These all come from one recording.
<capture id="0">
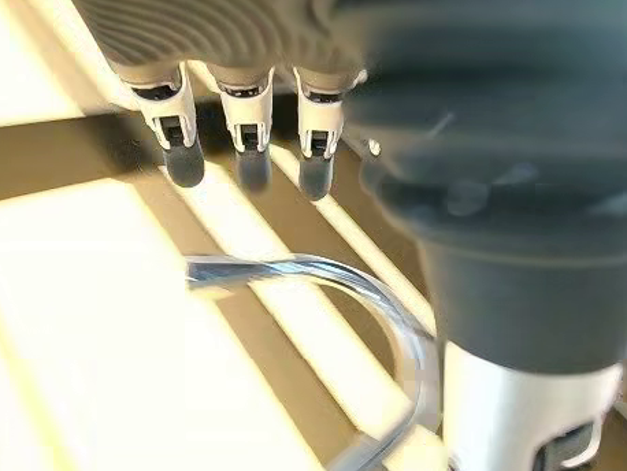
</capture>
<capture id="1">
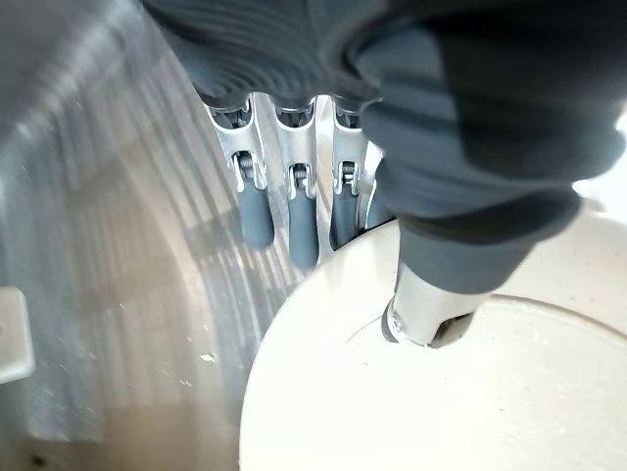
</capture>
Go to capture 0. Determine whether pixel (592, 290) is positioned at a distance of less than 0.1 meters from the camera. yes
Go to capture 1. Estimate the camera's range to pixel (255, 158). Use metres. about 0.139 meters
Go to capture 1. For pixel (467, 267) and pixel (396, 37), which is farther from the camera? pixel (467, 267)
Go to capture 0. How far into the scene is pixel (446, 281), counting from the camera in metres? about 0.073 meters
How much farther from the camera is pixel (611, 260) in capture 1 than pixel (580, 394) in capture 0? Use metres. 0.058 meters
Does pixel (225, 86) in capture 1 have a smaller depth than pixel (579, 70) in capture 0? no
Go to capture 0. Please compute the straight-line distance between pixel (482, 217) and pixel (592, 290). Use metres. about 0.020 meters
